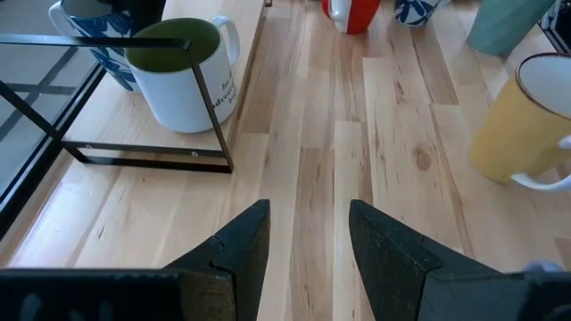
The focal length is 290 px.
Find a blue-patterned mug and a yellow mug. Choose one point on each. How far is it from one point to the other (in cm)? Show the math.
Blue-patterned mug: at (87, 18), depth ≈ 27.3 cm
Yellow mug: at (520, 146), depth ≈ 28.4 cm
Offset across the image ≈ 44.0 cm
Depth offset = 28.4 − 27.3 = 1.1 cm
Straight-line distance = √(offset across the image² + depth offset²) = √(44.0² + 1.1²) = 44.0 cm
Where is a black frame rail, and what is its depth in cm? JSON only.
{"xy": [121, 41], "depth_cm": 20.9}
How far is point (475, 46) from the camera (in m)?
0.475
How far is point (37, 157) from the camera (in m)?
0.354
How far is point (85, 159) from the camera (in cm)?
36.6
